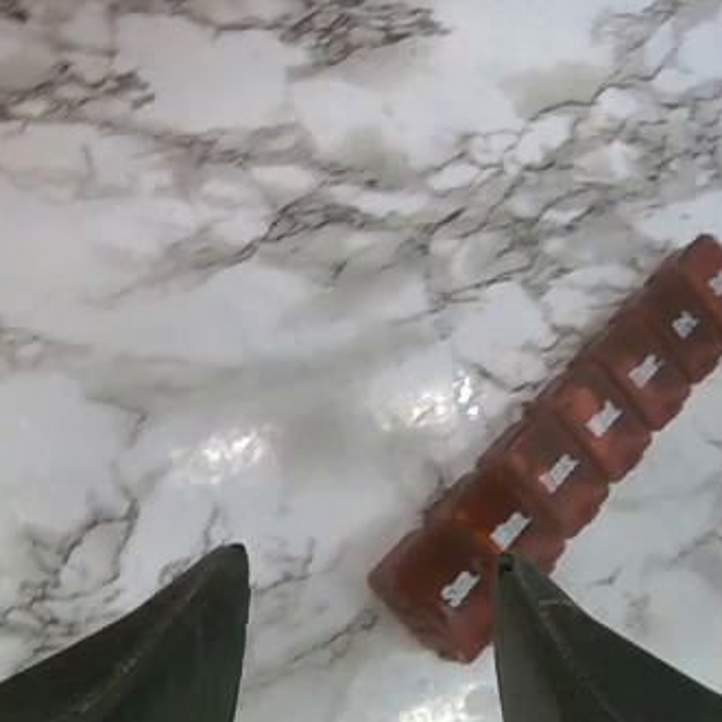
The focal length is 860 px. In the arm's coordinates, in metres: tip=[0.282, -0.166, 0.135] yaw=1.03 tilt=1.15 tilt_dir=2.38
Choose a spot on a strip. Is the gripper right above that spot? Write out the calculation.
Strip: at (574, 454)
Where the gripper would land: (206, 602)
Gap right in the picture ≈ 0.118 m
Gap up in the picture ≈ 0.051 m
Picture right, in the arm's axes = (cos(yaw), sin(yaw)) = (cos(1.03), sin(1.03)) = (0.515, 0.857)
Picture up, in the arm's axes = (-sin(yaw), cos(yaw)) = (-0.857, 0.515)
Move = gap right × picture right + gap up × picture up = 0.118 × (0.515, 0.857) + 0.051 × (-0.857, 0.515) = (0.017, 0.127) m
Goal = tip + move = (0.282, -0.166) + (0.017, 0.127) = (0.299, -0.039) m
Length of the move = √(0.017² + 0.127²) = 0.128 m
Lined up (within 0.02 m)? 0.128 ≥ 0.02, so no
